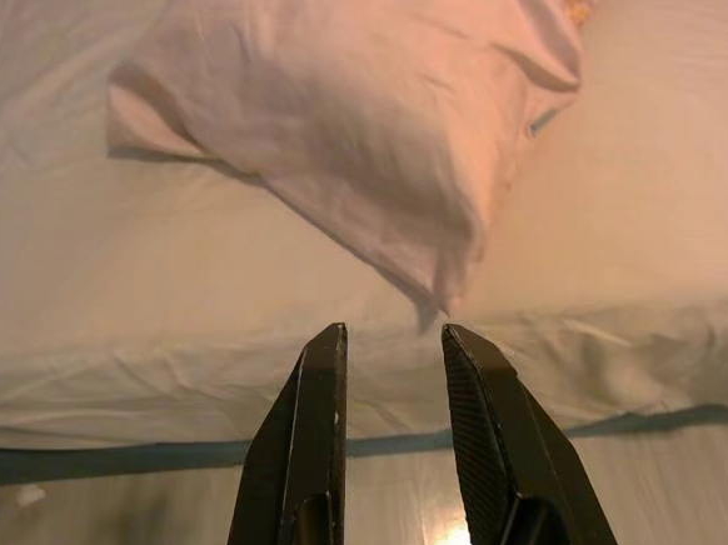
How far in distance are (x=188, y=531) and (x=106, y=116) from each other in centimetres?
62.6

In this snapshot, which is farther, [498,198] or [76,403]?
[76,403]

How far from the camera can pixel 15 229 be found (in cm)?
51.9

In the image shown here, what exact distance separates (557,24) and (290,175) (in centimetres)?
25.8

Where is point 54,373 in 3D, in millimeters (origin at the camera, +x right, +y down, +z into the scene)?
(-283, 92, 458)

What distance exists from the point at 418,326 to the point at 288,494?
375 mm

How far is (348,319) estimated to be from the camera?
1.456ft

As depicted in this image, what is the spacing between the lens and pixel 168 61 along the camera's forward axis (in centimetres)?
48.0

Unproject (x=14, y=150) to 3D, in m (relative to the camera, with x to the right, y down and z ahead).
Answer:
(-0.401, -0.140, 0.576)

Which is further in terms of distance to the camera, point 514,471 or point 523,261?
point 523,261

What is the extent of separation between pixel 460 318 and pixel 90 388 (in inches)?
13.60

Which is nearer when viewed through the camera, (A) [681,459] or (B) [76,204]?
(B) [76,204]

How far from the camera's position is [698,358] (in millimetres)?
502

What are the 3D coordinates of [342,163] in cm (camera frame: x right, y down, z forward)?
(-1.8, -9.1, 42.9)

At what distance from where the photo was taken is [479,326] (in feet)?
1.441

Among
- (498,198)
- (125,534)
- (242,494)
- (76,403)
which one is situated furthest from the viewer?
(125,534)

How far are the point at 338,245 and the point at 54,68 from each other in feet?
1.575

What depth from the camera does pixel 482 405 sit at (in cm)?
8.3

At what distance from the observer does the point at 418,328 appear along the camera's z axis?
1.440 ft

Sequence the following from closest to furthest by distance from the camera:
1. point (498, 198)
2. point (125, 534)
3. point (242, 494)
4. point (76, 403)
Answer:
point (242, 494) → point (498, 198) → point (76, 403) → point (125, 534)

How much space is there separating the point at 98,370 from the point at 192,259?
0.131 m

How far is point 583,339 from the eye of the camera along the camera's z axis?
1.484 ft

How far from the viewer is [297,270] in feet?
1.529
